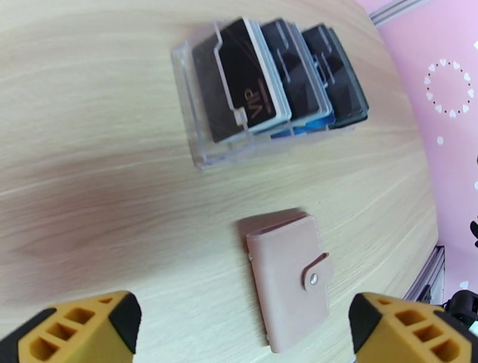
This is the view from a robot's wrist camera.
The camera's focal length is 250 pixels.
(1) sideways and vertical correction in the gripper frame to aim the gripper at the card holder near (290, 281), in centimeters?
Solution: The sideways and vertical offset from the gripper's axis to the card holder near (290, 281) is 4 cm to the right and 7 cm down.
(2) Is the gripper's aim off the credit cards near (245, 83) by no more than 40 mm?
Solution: No
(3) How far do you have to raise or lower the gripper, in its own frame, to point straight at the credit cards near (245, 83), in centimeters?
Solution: In the end effector's frame, the vertical correction needed to align with the credit cards near (245, 83) is 7 cm up.
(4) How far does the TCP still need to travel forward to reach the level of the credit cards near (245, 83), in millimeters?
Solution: The gripper's remaining advance to be level with the credit cards near (245, 83) is 113 mm.
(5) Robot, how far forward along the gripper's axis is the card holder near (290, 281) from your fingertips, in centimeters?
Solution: The approach-axis offset between the TCP and the card holder near (290, 281) is 7 cm.
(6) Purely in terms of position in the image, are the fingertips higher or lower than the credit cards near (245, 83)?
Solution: In the image, the fingertips appear lower than the credit cards near (245, 83).
